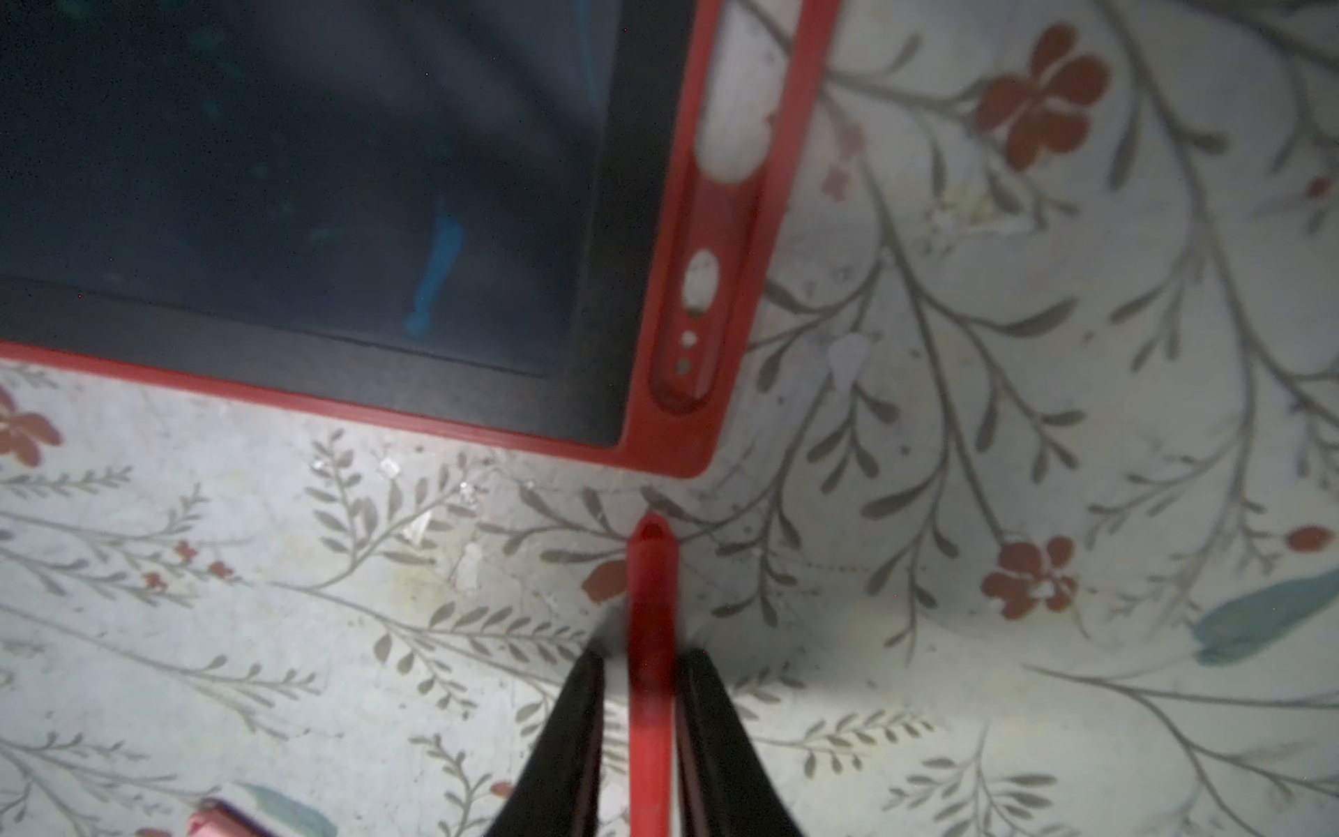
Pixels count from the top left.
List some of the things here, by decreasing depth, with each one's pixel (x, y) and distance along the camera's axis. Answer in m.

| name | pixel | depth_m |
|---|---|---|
| red plastic object | [653, 551] | 0.083 |
| red plastic object | [686, 367] | 0.073 |
| red LCD writing tablet | [493, 222] | 0.064 |

